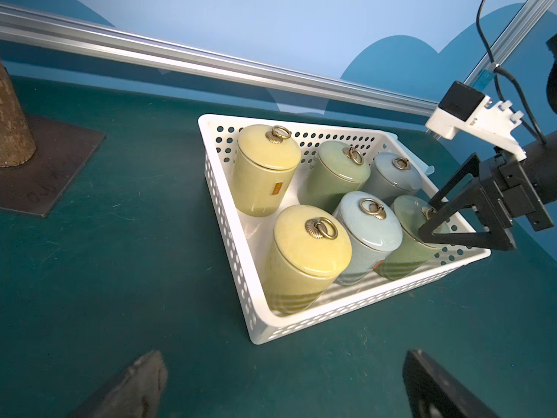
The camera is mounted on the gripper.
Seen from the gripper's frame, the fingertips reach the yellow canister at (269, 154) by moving 1.8cm left, 1.7cm up and 21.6cm forward.
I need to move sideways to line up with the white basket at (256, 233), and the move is 3.6cm left.
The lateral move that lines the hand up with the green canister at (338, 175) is 6.8cm right.
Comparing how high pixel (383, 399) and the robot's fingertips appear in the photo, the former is lower.
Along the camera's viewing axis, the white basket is 31.5cm out.
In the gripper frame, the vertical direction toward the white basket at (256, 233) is down.
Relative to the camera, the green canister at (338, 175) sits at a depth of 31.5cm.
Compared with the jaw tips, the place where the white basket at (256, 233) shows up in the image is higher.
